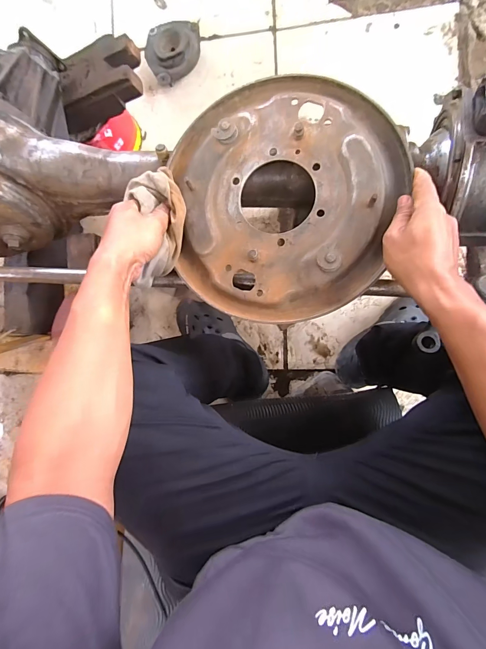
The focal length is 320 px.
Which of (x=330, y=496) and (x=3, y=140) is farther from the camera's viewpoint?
(x=3, y=140)

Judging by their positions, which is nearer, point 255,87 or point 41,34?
point 255,87

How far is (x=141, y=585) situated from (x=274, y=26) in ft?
3.79

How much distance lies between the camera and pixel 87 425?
10.78 inches

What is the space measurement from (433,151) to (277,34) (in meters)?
0.59

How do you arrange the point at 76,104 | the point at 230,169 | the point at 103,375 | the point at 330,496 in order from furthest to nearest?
the point at 76,104 → the point at 230,169 → the point at 330,496 → the point at 103,375

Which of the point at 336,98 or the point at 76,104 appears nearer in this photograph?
the point at 336,98

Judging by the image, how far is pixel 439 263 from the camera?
0.31 m

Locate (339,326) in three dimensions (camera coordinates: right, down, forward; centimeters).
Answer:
(22.4, 0.6, 74.2)

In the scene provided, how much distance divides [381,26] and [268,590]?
101.3 cm

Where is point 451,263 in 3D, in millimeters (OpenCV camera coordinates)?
(204, -60, 311)

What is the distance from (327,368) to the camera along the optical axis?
0.74 m

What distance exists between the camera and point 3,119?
0.42 m

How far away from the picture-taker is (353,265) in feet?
1.24

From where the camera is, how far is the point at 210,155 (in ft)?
1.35

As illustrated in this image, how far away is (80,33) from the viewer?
0.79 m

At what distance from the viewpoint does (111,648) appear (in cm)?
20.7

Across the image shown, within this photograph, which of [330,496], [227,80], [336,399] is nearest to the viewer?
[330,496]

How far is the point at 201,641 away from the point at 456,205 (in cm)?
45.6

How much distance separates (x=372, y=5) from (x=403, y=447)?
92.1 cm

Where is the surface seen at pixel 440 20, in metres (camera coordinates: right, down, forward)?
(0.424, -0.653, 0.684)

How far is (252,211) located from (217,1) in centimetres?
48.7

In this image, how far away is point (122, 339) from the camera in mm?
330
